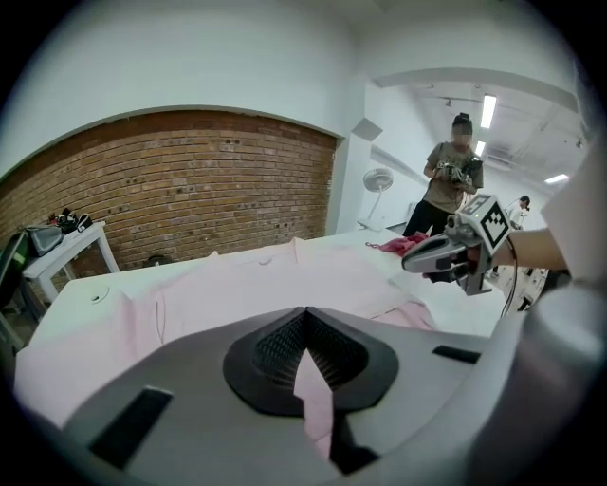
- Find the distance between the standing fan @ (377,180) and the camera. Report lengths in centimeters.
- 60.5cm
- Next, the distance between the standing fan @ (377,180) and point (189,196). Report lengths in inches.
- 49.0in
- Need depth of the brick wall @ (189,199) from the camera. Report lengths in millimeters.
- 902mm
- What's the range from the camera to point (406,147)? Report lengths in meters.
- 2.204m
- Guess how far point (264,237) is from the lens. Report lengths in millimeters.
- 1418mm
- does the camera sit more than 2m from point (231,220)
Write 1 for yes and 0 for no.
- 0
